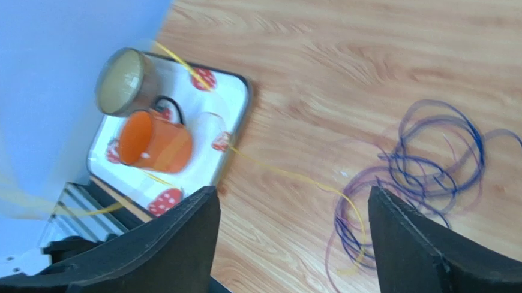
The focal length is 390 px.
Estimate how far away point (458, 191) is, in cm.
41.4
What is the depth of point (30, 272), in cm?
46.9
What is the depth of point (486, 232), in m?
0.39
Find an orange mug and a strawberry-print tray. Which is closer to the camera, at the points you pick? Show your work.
Orange mug: pixel (153, 139), depth ≈ 56.7 cm
Strawberry-print tray: pixel (215, 103), depth ≈ 64.4 cm
Compare the depths: 56.7 < 64.4
Closer to the camera: orange mug
